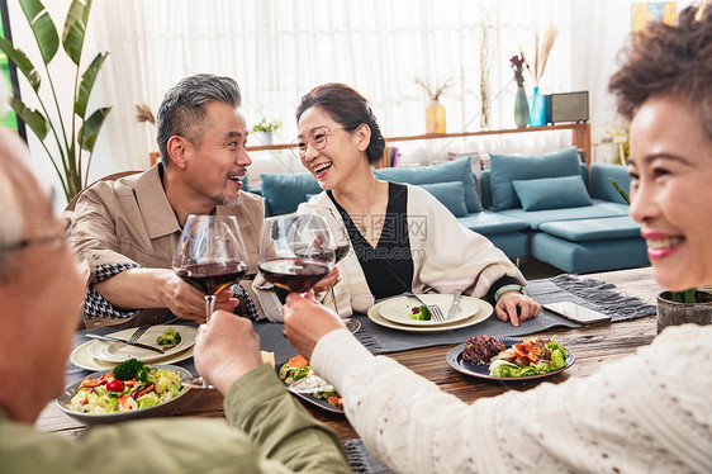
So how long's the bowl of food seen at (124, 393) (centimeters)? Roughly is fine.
20
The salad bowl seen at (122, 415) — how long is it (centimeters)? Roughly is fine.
18
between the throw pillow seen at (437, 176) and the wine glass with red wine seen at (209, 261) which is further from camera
throw pillow
